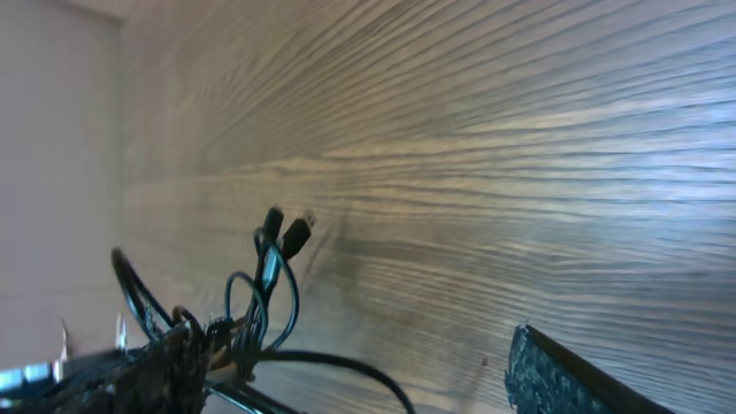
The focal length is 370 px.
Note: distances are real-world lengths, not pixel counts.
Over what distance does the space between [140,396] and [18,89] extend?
1.00 meters

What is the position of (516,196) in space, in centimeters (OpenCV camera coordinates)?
(8.3, -0.5, 20.4)

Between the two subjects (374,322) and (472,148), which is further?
(374,322)

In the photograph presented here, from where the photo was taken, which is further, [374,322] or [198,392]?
[374,322]

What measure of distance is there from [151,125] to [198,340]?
2.395 ft

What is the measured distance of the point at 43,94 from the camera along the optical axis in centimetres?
78.0

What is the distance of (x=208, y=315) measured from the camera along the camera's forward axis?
50.7 centimetres

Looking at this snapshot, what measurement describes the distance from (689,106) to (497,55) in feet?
0.31

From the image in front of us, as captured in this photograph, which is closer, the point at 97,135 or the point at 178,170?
the point at 178,170

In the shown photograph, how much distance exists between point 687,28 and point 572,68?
0.142ft

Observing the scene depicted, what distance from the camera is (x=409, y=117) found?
0.839ft

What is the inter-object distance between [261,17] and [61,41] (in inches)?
27.33

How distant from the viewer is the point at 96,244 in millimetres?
843

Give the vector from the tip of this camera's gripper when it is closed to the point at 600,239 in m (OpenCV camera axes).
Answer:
(0.112, -0.018, 0.080)

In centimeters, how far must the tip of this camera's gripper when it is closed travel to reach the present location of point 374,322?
19.6

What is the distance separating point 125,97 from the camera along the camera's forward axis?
830 millimetres

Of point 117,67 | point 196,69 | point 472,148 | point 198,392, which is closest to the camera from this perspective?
point 198,392

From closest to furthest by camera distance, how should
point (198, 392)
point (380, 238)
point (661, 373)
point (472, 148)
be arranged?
1. point (198, 392)
2. point (661, 373)
3. point (472, 148)
4. point (380, 238)

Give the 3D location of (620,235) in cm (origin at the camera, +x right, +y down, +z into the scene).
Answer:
(11.7, 1.4, 16.9)

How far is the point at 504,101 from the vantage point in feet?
0.68

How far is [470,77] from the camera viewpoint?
222mm

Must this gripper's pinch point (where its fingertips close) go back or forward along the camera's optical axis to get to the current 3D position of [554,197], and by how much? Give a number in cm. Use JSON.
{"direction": "forward", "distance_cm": 9.5}

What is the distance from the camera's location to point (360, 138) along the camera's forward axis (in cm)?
29.1

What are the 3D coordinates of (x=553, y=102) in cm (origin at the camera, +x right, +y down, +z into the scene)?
(9.6, -5.2, 19.0)

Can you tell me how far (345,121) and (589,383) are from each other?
26.4cm

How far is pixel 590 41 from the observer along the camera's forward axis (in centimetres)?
17.7

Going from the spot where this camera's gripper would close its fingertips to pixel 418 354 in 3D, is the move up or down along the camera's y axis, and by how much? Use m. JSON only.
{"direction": "down", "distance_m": 0.067}
